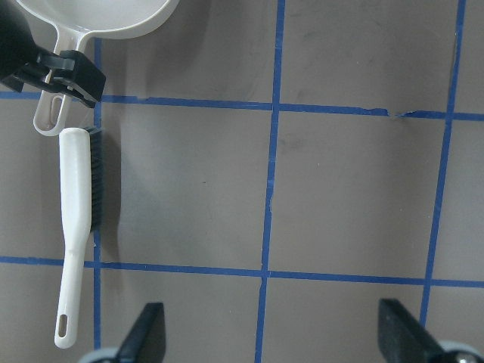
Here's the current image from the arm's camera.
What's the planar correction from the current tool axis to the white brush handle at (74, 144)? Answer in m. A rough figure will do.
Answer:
left: 0.22 meters, up: 0.08 meters
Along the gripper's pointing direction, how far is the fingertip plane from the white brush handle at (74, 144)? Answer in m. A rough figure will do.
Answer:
0.28 meters
